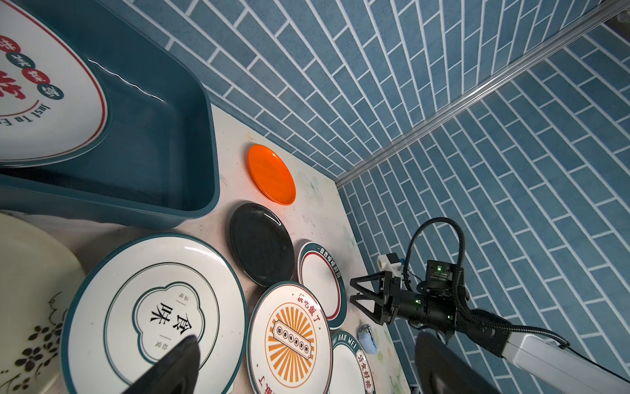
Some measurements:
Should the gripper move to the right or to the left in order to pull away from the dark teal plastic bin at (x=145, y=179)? right
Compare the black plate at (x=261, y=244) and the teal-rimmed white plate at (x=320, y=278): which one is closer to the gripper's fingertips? the black plate
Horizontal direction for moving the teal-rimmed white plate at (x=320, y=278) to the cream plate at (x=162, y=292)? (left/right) left
